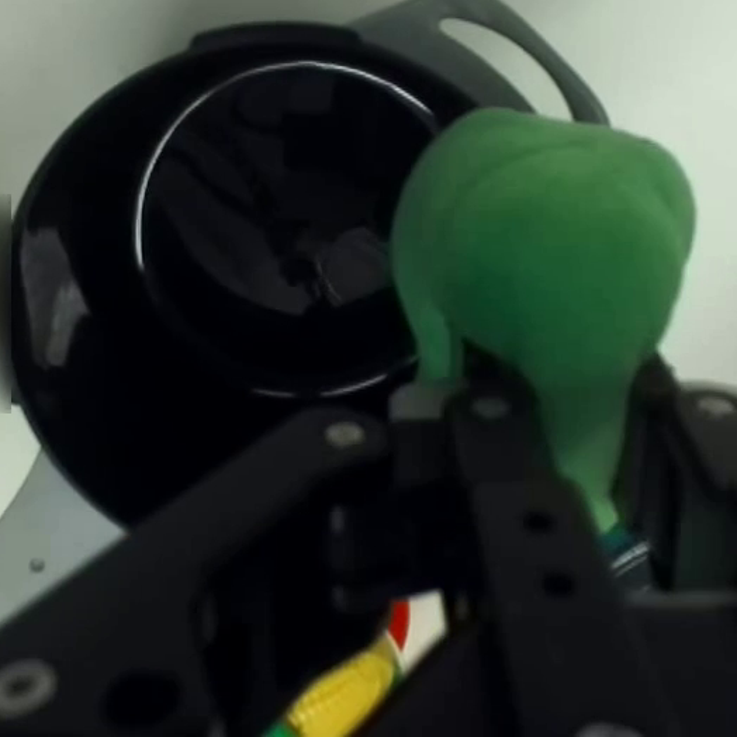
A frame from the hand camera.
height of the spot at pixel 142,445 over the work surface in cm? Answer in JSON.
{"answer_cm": 5.7}

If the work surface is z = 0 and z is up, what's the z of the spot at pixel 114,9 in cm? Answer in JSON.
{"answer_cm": 0.0}

